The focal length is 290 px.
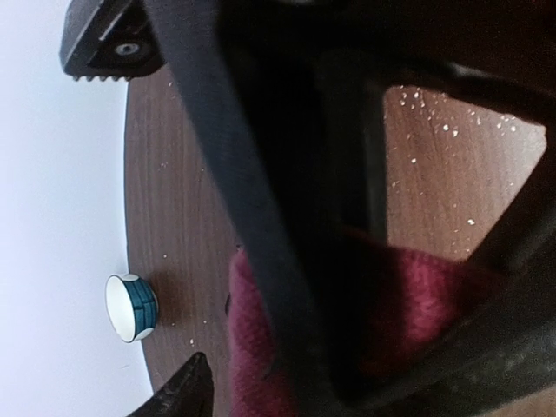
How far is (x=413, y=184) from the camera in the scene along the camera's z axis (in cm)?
23.7

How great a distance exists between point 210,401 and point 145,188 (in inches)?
17.55

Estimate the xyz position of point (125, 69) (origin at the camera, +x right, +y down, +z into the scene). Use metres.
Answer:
(-0.053, -0.048, 0.078)

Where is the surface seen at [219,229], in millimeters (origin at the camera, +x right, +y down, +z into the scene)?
(-84, 16, 362)

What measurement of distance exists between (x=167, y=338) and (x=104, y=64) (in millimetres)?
473

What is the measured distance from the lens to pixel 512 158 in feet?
0.620

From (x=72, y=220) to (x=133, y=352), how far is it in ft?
0.940

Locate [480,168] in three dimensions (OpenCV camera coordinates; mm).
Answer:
(162, -41, 205)

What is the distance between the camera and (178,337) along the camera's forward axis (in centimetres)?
42.2

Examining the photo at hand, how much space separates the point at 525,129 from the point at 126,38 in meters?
0.271

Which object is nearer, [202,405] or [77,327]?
[202,405]

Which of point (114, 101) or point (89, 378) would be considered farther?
point (114, 101)

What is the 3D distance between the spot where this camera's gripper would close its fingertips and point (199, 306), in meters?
0.328

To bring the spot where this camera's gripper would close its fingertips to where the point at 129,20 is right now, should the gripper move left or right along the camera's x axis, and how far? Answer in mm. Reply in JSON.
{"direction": "left", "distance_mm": 39}

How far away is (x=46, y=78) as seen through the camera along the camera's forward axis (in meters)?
0.378

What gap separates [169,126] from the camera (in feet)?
1.379

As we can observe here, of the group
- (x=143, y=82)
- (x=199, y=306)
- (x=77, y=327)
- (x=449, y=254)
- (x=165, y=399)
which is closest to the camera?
(x=165, y=399)

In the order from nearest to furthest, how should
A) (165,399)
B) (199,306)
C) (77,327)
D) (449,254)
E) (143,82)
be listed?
(165,399) → (449,254) → (199,306) → (77,327) → (143,82)

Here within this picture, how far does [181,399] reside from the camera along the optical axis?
6.3 cm

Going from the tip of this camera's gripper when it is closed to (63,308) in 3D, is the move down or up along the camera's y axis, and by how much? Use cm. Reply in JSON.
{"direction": "down", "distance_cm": 10.9}

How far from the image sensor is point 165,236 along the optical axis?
0.428 meters

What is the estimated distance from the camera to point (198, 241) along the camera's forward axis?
0.385m

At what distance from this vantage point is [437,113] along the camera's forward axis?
0.222m

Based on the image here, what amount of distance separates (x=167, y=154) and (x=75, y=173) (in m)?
0.204

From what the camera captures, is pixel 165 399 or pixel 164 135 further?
pixel 164 135

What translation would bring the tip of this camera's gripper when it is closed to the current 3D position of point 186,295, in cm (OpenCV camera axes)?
(-14.8, 6.3, 31.2)

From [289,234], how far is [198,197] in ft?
1.210
